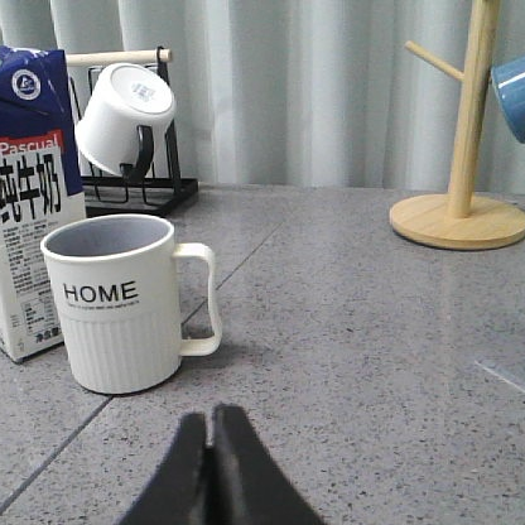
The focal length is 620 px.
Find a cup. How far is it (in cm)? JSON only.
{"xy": [112, 268], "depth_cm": 35.7}
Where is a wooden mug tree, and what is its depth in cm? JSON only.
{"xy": [457, 220], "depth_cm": 60.2}
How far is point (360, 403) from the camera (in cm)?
37.3
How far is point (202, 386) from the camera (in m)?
0.400
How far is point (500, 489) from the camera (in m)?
0.304
